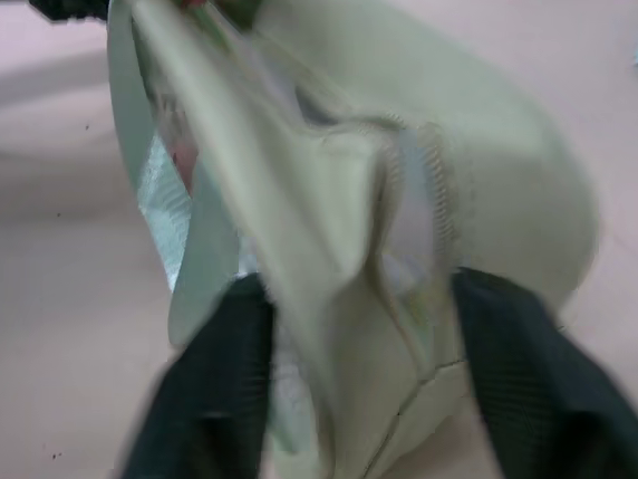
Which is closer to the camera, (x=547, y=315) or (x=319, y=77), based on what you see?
(x=547, y=315)

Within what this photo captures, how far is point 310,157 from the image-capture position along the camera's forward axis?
95 millimetres

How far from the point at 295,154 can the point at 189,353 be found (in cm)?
4.6

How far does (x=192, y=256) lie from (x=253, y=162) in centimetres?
8.0

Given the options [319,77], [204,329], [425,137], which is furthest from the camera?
[319,77]

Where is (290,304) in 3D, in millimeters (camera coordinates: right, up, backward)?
(-5, -11, -75)

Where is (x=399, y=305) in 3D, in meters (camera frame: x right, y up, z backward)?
(0.018, -0.014, -0.097)

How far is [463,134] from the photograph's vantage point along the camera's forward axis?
0.321 ft

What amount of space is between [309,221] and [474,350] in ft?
0.132

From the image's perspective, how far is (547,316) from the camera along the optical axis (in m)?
0.076

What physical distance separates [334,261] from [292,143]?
30 mm

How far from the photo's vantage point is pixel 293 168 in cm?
9.2

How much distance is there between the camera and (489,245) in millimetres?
103

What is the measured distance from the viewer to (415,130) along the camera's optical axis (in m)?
0.095

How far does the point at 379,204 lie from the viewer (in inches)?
3.46

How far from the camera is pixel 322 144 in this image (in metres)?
0.098

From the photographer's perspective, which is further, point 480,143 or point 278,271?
point 480,143

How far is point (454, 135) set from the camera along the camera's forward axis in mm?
96

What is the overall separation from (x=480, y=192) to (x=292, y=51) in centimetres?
7.9

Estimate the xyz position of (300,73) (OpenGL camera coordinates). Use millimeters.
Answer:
(-6, 52, -136)

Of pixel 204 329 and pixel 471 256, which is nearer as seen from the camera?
pixel 204 329

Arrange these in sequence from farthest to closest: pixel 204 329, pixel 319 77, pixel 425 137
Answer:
1. pixel 319 77
2. pixel 425 137
3. pixel 204 329

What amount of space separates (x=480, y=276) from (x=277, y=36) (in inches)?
4.05
